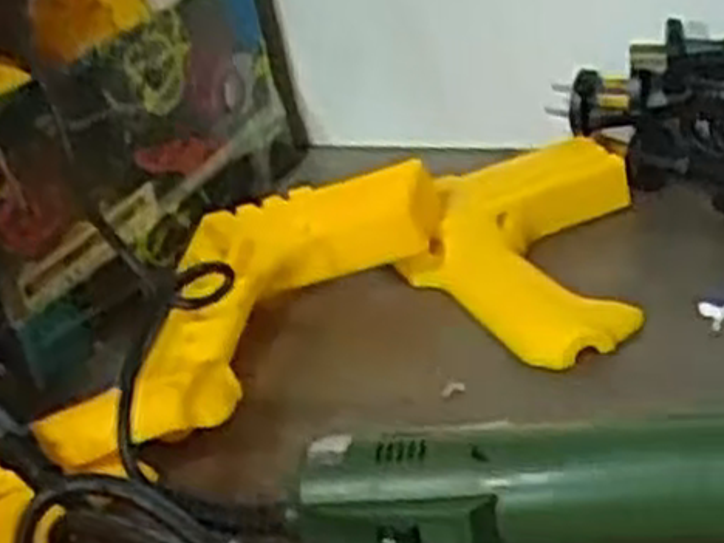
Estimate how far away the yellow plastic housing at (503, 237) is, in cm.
55.0
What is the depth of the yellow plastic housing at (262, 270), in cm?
49.7
